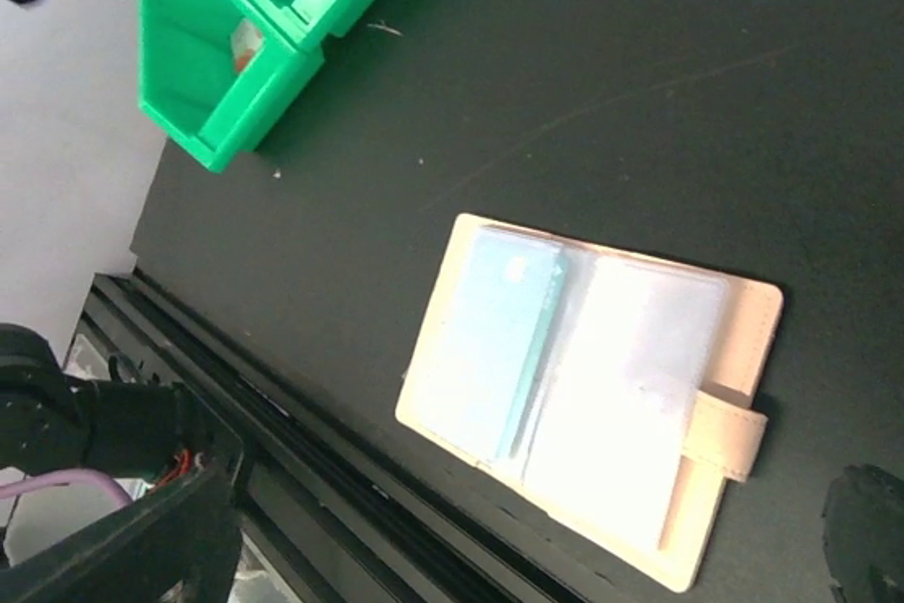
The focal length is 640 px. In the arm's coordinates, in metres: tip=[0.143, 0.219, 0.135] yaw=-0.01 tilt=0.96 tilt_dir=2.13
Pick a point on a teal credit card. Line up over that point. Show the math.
Teal credit card: at (480, 372)
Going straight down, the gripper lands at: (789, 493)
Offset right in the picture ≈ -0.120 m
Offset up in the picture ≈ 0.050 m
Picture right, in the arm's axes = (cos(yaw), sin(yaw)) = (cos(-0.01), sin(-0.01)) = (1.000, -0.010)
Picture up, in the arm's axes = (-sin(yaw), cos(yaw)) = (0.010, 1.000)
Move = offset right × picture right + offset up × picture up = -0.120 × (1.000, -0.010) + 0.050 × (0.010, 1.000) = (-0.119, 0.051) m
New position = tip + move = (0.143, 0.219) + (-0.119, 0.051) = (0.024, 0.270) m
Distance to move = √((-0.119)² + 0.051²) = 0.129 m
Lined up already (within 0.02 m)? 0.129 ≥ 0.02, so no
